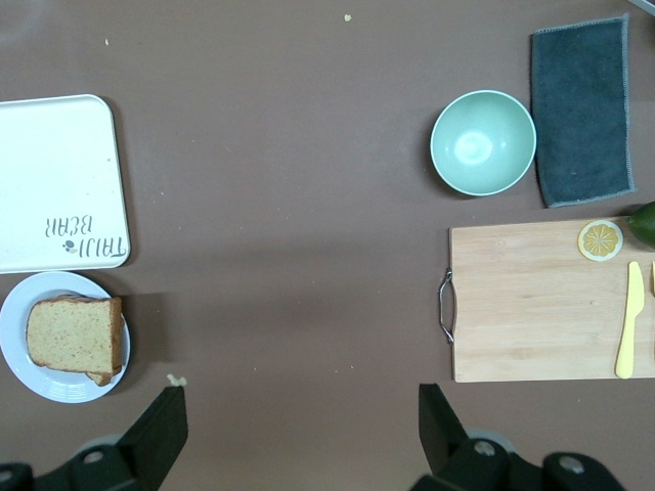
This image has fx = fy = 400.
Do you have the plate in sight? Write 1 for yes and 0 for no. 1
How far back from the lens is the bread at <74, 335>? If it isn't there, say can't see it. 0.594 metres
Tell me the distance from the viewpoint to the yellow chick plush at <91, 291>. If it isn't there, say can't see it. can't see it
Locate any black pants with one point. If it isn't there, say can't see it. can't see it
